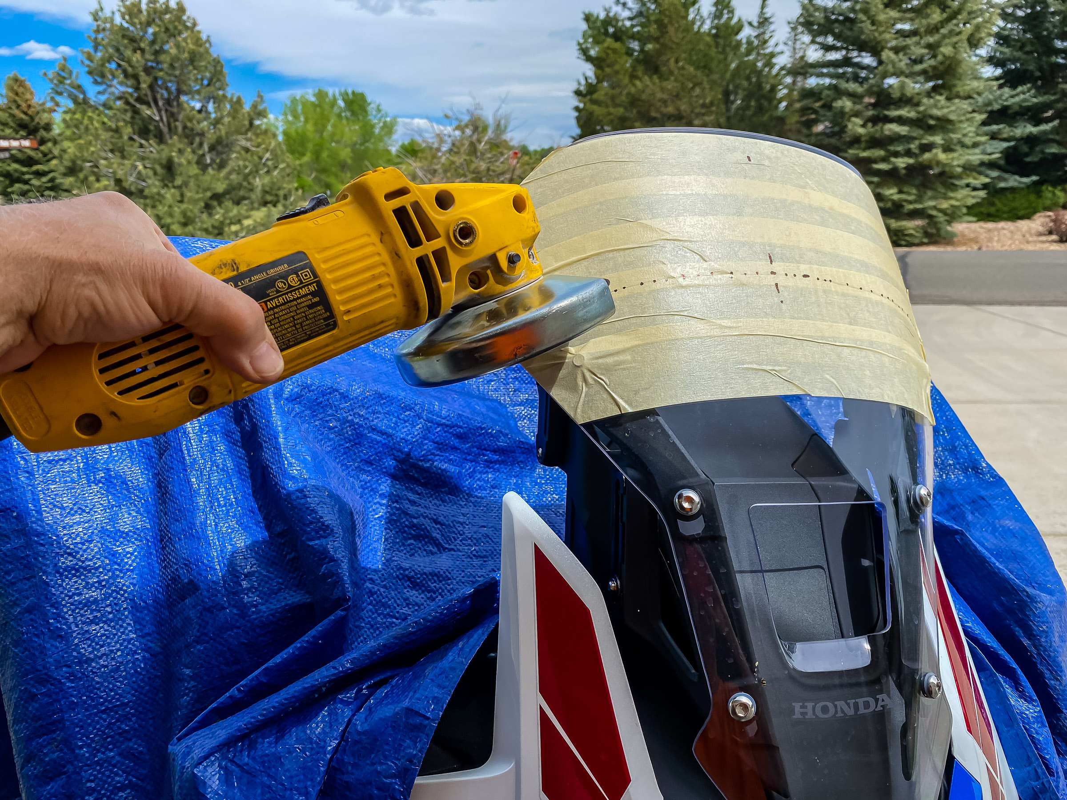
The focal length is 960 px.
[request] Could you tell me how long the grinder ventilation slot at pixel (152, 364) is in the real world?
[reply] About 4.5 centimeters
